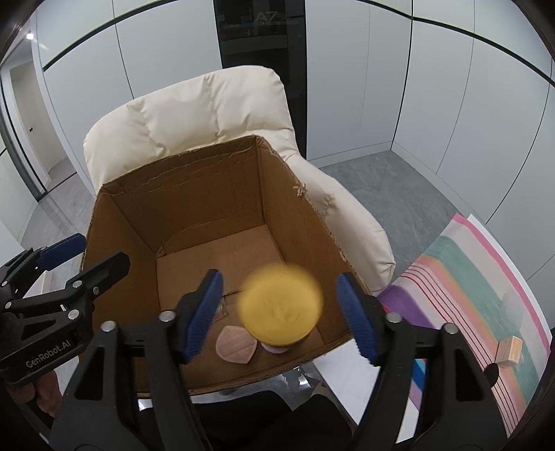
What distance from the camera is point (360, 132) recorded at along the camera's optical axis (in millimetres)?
1194

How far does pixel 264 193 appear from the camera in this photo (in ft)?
1.27

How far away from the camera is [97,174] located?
336 mm

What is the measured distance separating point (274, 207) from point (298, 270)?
0.11 meters

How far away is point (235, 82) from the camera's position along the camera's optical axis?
1.361 ft

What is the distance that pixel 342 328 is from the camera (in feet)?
0.72

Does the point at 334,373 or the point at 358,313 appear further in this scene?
the point at 334,373

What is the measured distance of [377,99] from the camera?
1.04m

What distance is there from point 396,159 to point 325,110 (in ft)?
2.30

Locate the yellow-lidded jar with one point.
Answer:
(282, 307)

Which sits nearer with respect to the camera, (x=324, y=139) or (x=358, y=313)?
(x=358, y=313)

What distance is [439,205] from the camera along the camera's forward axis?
1029mm

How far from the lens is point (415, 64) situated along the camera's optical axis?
840 mm

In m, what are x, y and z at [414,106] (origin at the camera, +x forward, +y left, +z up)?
(1.035, -0.877, 0.724)

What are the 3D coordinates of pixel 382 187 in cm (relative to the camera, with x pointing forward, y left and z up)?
(114.4, -61.2, 18.3)

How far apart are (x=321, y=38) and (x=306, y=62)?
146 millimetres

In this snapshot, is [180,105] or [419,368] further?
[180,105]

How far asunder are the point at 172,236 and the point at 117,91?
67.6 centimetres
